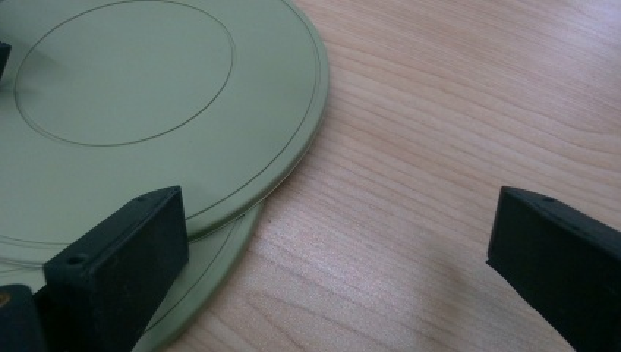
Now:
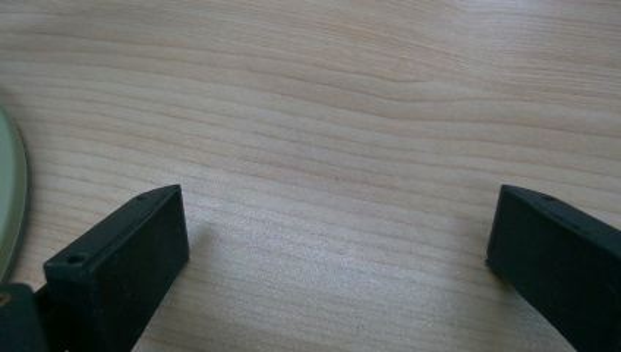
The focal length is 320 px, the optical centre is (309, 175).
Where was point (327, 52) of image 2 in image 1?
[511, 89]
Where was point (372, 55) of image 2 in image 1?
[553, 100]
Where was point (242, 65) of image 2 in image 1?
[437, 85]
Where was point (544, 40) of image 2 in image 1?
out of view
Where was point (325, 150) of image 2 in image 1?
[515, 174]
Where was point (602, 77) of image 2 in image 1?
out of view
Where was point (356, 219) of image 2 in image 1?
hidden
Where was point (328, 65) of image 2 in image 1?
[513, 101]
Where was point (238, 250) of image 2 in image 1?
[443, 241]
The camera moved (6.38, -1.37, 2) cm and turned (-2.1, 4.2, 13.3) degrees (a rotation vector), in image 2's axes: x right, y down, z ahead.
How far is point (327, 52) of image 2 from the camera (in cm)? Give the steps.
Same point in image 1: (511, 89)
Lens distortion: small
Corrected for the turn = (511, 89) rotated by (2.1, -4.2, -13.3) degrees = (457, 40)
Shift in x = 457 - 327 = 130 px
Pixels from centre = 457 - 309 = 148 px
Depth = (focal length * move right - pixels from centre * move ahead) / shift = (320 * 6.38 - 148 * 2) / 130 = (2041.6 - 296) / 130 = 1745.6 / 130 = 13.4 cm
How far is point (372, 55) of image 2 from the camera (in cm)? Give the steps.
Same point in image 1: (553, 100)
Lens distortion: small
Corrected for the turn = (553, 100) rotated by (2.1, -4.2, -13.3) degrees = (497, 42)
Shift in x = 497 - 372 = 125 px
Pixels from centre = 497 - 309 = 188 px
Depth = (focal length * move right - pixels from centre * move ahead) / shift = (320 * 6.38 - 188 * 2) / 125 = (2041.6 - 376) / 125 = 1665.6 / 125 = 13.3 cm
